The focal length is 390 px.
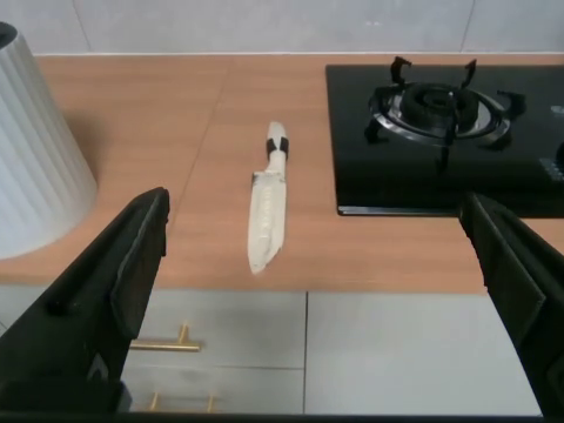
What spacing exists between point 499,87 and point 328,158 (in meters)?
0.370

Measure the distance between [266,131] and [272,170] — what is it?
0.115 metres

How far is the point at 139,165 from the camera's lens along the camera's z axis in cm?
52.2

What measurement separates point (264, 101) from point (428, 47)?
42.9 cm

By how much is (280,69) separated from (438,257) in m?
0.484

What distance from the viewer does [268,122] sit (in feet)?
1.945

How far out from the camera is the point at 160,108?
24.70 inches

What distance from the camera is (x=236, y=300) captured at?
1.504ft

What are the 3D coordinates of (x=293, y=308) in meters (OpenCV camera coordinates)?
(0.013, 0.114, 0.450)

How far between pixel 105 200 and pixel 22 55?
0.177m

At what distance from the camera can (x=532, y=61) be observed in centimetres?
76.1

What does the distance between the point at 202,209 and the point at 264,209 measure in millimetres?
78

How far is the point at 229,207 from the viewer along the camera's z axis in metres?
0.461

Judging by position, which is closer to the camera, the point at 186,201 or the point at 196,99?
the point at 186,201

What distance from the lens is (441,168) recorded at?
506 mm

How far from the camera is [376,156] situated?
52.3 centimetres

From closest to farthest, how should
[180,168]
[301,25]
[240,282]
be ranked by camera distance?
[240,282] < [180,168] < [301,25]

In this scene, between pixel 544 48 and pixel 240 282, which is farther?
pixel 544 48

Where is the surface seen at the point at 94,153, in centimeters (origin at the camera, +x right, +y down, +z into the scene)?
(-26.4, -8.2, 54.3)

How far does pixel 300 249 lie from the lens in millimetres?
415

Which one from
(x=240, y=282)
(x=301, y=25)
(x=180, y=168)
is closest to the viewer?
(x=240, y=282)

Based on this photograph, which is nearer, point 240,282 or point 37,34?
point 240,282

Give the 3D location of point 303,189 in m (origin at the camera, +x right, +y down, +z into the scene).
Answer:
(0.027, -0.027, 0.481)
